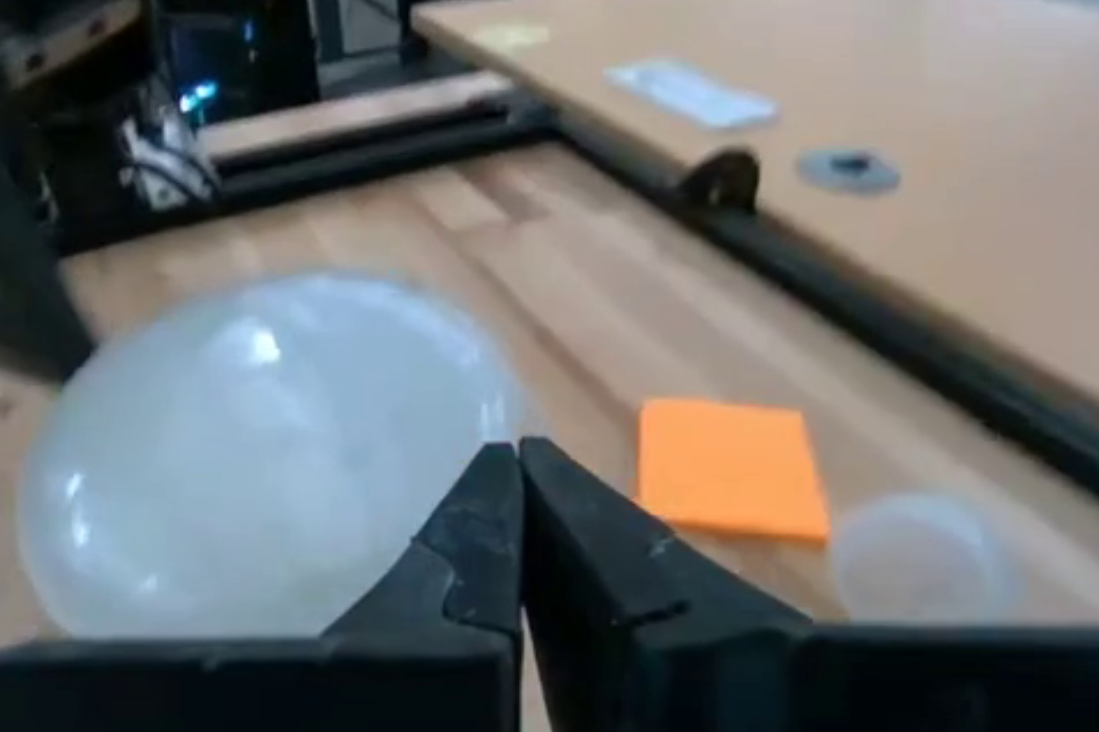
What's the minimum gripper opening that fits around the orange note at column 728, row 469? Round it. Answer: Somewhere near 8 centimeters.
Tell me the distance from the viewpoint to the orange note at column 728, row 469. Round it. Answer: Around 33 centimeters.
